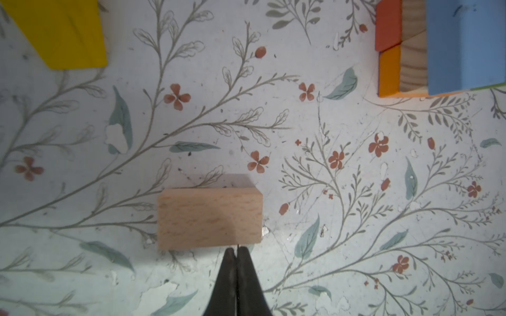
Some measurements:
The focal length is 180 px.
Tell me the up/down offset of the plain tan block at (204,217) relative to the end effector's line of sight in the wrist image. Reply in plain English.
About 14 mm up.
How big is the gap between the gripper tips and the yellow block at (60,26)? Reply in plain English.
135 mm.
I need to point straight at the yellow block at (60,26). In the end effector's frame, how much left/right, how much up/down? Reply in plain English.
Go 80 mm left and 101 mm up.
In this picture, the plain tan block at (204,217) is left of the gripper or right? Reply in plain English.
Confirmed: left.
